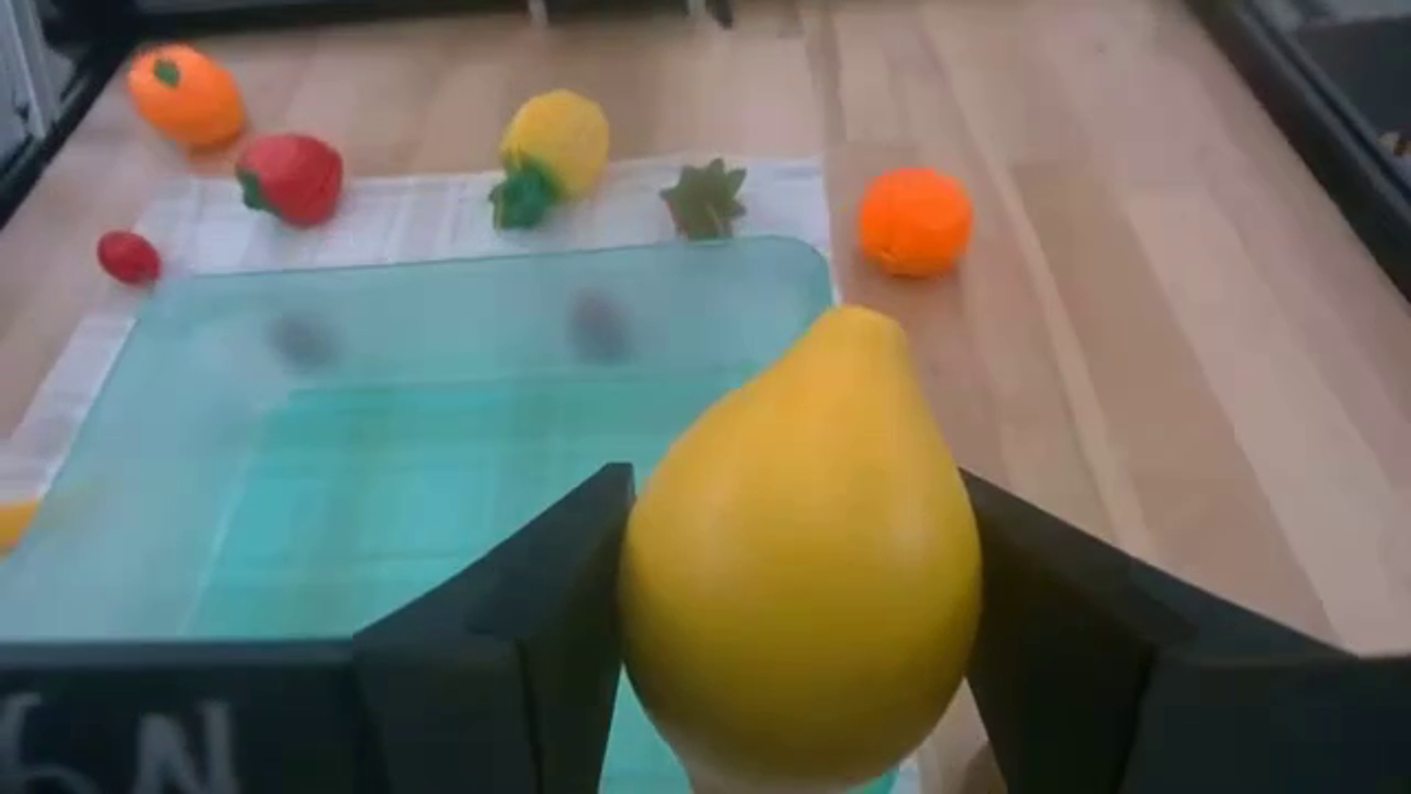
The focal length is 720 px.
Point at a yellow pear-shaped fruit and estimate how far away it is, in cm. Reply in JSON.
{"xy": [799, 578], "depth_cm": 7.2}
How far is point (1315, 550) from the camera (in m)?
0.256
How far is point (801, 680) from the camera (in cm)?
7.3
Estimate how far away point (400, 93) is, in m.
0.445
